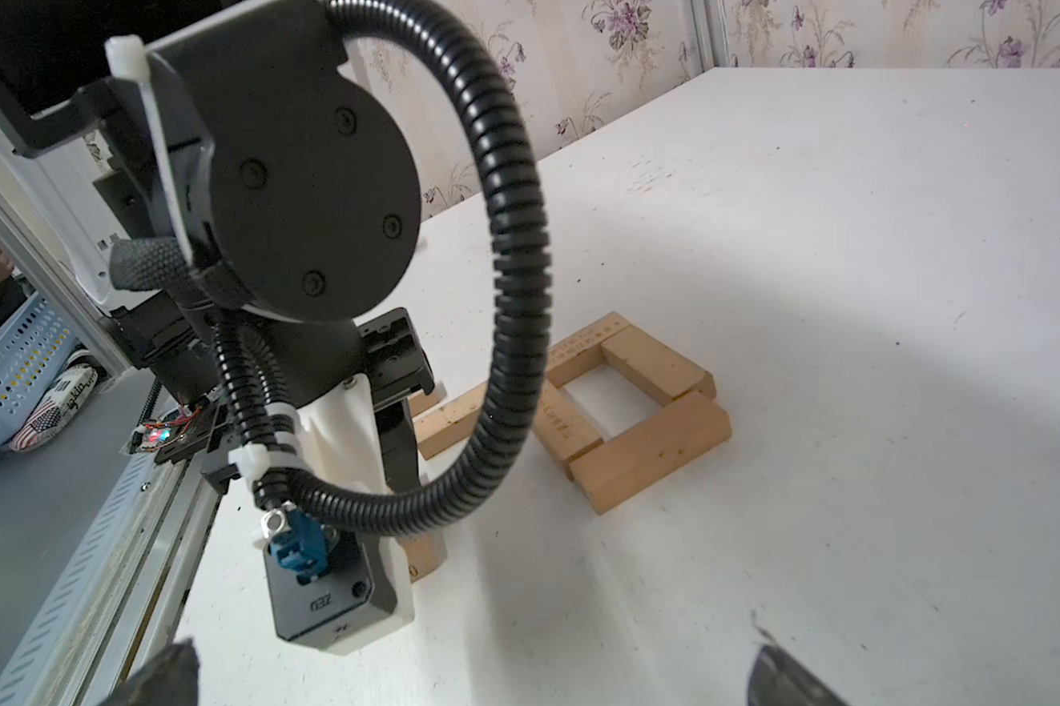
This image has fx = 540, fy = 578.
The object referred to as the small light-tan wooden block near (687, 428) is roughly 7.6 centimetres long.
